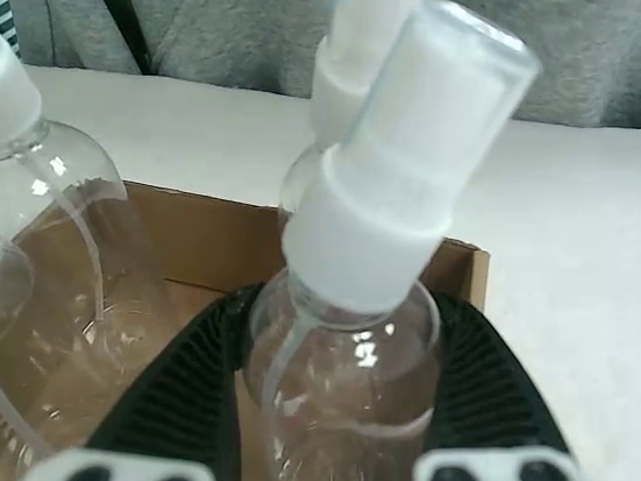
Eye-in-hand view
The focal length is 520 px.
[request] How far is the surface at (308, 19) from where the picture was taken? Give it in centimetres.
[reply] roughly 34.5 centimeters
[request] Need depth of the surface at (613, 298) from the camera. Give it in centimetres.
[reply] roughly 23.0 centimeters
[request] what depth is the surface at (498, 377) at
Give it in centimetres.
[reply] roughly 9.7 centimeters
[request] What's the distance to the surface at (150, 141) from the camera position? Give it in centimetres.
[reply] roughly 34.3 centimeters
